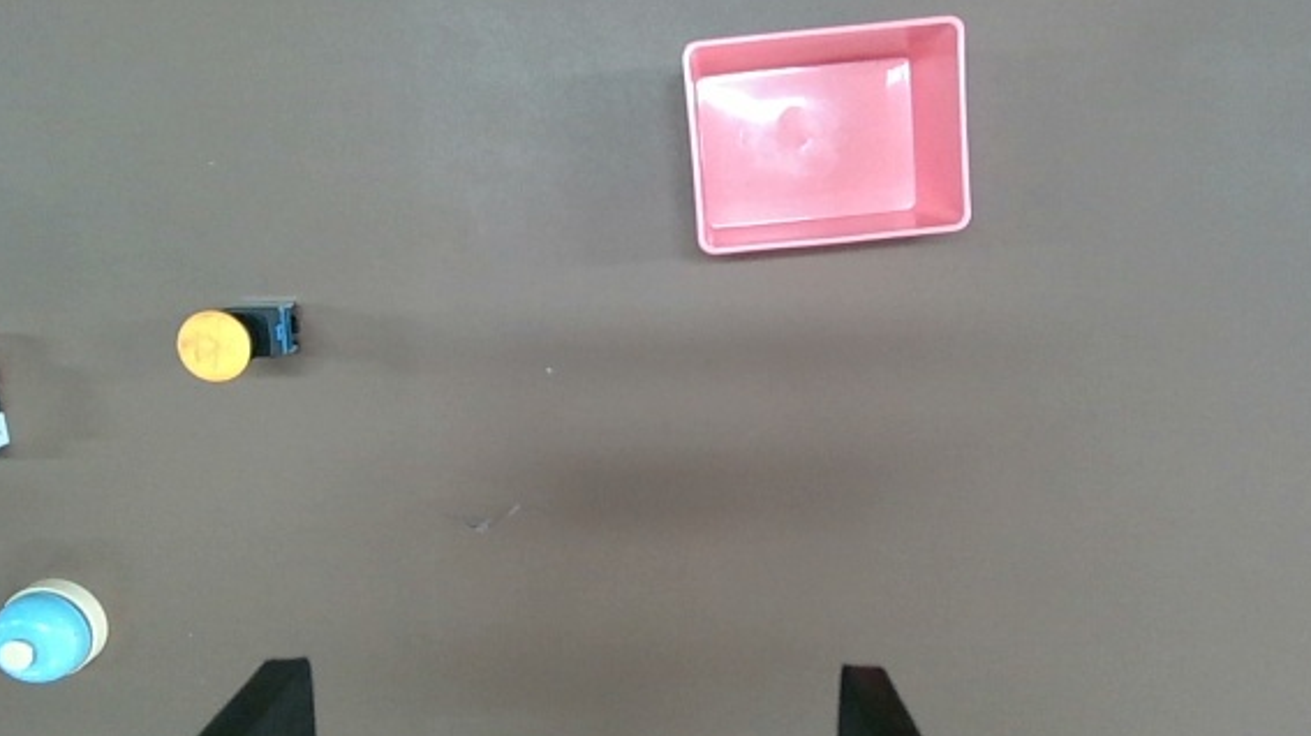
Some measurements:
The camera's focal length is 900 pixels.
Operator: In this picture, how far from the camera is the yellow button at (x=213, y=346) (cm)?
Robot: 47.8 cm
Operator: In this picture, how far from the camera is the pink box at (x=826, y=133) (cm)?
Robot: 53.2 cm
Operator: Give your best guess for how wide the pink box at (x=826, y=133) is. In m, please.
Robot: 0.155 m
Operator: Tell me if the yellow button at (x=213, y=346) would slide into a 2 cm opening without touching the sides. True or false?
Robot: false
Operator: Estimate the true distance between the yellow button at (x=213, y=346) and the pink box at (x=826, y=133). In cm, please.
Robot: 36.7 cm
